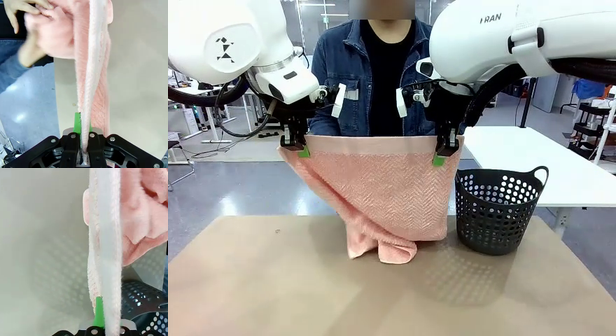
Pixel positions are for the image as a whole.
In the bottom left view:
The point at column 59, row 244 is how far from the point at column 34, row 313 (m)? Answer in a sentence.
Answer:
The estimated distance from the point at column 59, row 244 to the point at column 34, row 313 is 0.218m.
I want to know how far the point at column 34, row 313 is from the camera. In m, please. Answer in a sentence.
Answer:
From the look of it, the point at column 34, row 313 is 0.496m from the camera.
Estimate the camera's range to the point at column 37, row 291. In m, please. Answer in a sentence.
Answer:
Looking through the camera, the point at column 37, row 291 is about 0.483m away.
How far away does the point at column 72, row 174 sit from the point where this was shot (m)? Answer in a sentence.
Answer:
From where the picture was taken, the point at column 72, row 174 is about 0.433m away.
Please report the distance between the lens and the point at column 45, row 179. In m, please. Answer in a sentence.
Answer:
The camera's distance to the point at column 45, row 179 comes out to 0.424m.
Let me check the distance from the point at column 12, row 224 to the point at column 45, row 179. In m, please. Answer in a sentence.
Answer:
The direct distance between the point at column 12, row 224 and the point at column 45, row 179 works out to 0.138m.
